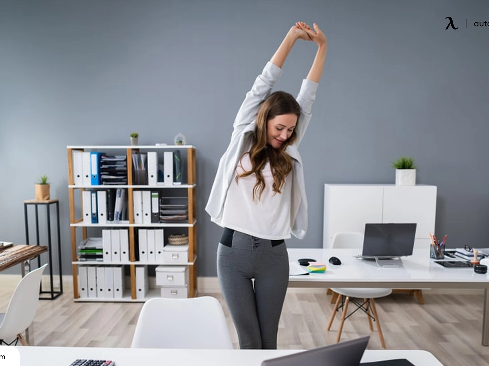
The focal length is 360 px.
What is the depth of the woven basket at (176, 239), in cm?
392.0
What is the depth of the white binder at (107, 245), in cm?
381.1
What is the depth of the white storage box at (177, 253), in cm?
380.5
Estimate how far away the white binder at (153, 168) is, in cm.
373.8
